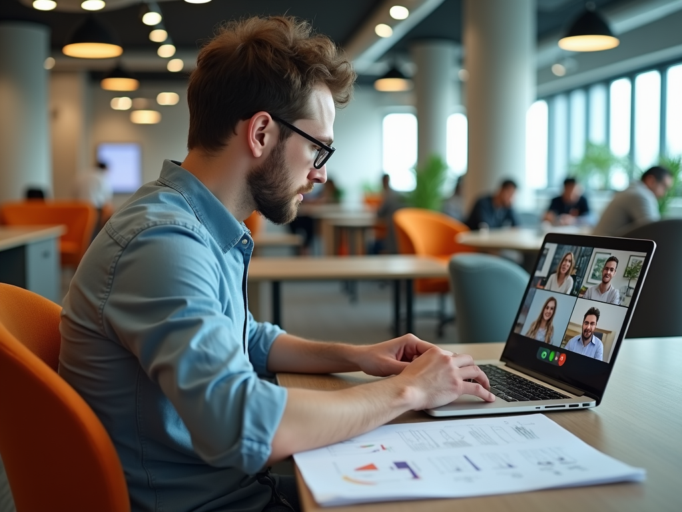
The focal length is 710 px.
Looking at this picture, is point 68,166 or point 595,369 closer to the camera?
point 595,369

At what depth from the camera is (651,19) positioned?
369 inches

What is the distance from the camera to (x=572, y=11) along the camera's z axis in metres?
10.1

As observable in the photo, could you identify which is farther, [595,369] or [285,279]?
[285,279]

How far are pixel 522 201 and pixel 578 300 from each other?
7001mm

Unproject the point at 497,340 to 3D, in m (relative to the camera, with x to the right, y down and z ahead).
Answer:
(0.53, 0.29, 2.43)

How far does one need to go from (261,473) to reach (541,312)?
0.58 m

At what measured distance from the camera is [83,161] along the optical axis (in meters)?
15.0

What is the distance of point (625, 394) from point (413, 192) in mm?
7216

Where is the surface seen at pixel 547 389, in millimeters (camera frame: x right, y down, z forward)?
(340, 219, 1177)

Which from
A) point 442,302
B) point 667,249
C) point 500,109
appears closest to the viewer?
point 667,249

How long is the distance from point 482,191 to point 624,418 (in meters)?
6.85

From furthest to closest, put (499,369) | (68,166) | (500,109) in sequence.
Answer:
(68,166) > (500,109) > (499,369)

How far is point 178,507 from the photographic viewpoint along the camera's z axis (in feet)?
3.28

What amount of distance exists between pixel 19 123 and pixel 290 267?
830 cm

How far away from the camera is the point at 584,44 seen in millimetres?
5973

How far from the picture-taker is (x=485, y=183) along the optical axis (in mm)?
7707

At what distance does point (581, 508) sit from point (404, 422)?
33 centimetres

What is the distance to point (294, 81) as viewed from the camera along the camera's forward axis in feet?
3.69

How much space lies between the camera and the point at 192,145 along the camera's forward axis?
3.91 feet

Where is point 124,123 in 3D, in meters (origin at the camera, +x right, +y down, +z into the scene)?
(-4.93, -3.02, 16.25)

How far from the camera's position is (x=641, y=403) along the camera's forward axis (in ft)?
3.66

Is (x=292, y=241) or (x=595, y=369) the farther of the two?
(x=292, y=241)
